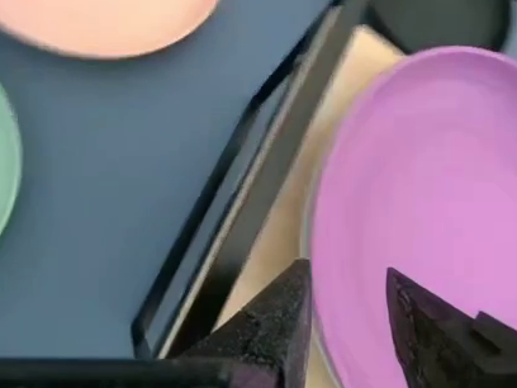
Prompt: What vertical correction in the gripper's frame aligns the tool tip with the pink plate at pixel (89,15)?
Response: up 80 mm

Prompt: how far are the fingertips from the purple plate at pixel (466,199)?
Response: 131 mm

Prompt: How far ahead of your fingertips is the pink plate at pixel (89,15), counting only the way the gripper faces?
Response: 227 mm

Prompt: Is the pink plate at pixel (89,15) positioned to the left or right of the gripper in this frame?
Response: left

